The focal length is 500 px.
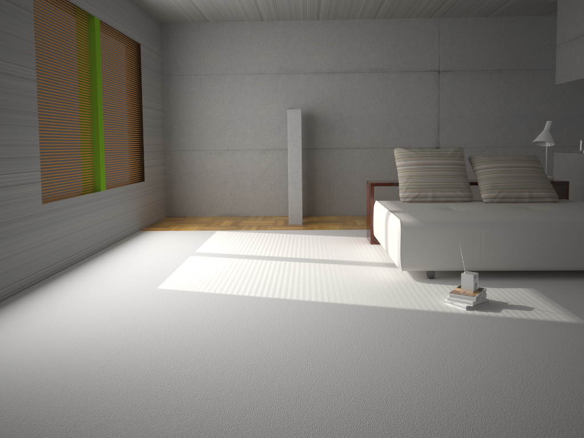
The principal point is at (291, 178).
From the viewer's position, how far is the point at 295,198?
287 inches

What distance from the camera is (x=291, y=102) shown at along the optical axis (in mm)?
8141

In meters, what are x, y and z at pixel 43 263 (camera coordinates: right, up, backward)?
(-2.19, -0.74, -4.43)

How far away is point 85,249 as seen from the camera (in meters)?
5.28

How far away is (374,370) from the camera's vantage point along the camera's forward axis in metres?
2.59

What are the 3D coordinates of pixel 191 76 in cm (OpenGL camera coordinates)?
(-163, 166, -817)

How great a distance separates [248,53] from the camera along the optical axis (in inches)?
320

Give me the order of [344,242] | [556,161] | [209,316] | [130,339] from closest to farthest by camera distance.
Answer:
[130,339] → [209,316] → [344,242] → [556,161]

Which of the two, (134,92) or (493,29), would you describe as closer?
(134,92)

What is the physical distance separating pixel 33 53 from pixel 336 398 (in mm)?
3754

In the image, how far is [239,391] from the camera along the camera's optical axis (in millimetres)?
2389

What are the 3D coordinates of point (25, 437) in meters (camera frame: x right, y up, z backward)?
(-1.07, -1.04, -2.03)

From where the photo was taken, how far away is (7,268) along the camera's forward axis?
391cm

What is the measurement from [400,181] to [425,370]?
3214 mm

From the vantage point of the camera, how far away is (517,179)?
5.40 meters

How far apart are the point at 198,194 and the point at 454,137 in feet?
14.0

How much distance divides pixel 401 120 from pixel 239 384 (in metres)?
6.31

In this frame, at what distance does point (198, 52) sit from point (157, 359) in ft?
20.4

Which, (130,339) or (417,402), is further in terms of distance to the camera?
(130,339)

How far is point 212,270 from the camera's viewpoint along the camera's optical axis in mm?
4728

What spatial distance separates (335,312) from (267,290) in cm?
74

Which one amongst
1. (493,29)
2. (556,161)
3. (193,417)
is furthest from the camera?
(493,29)

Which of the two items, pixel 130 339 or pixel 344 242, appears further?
pixel 344 242
